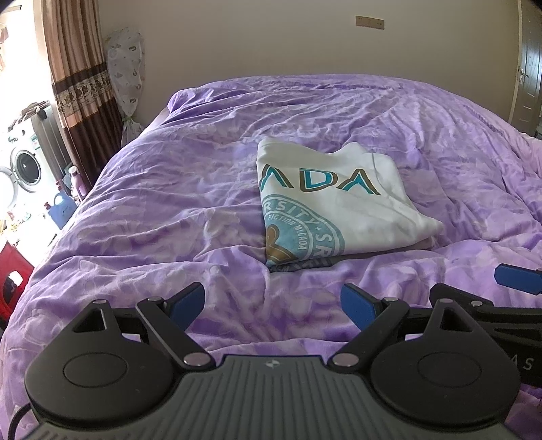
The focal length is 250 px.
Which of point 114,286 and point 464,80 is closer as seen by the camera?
point 114,286

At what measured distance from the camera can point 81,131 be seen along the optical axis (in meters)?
1.189

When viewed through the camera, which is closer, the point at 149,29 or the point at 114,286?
the point at 114,286

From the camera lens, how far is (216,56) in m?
1.652

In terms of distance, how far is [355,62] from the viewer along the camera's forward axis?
1.684 metres

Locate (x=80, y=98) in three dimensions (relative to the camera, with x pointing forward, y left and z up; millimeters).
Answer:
(1098, 1221, 813)

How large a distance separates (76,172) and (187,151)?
4.865 feet

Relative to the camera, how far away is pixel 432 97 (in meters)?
0.880

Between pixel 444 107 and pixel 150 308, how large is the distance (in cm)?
115.3

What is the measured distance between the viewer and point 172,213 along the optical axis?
401mm

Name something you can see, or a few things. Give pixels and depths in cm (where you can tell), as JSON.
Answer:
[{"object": "white T-shirt", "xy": [339, 203], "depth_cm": 37.0}, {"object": "front-loading washing machine", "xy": [24, 166]}, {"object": "brown patterned curtain", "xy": [78, 74]}]

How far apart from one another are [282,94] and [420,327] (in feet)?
3.184

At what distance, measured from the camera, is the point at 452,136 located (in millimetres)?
607

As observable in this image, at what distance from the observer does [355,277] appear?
0.274 meters

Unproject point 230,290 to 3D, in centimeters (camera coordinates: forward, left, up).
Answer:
(24.8, 4.3, -6.6)

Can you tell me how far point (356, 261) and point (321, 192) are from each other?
14.0 centimetres

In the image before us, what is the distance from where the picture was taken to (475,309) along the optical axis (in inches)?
3.01

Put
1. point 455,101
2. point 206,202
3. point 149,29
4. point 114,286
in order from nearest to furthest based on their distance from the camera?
point 114,286
point 206,202
point 455,101
point 149,29
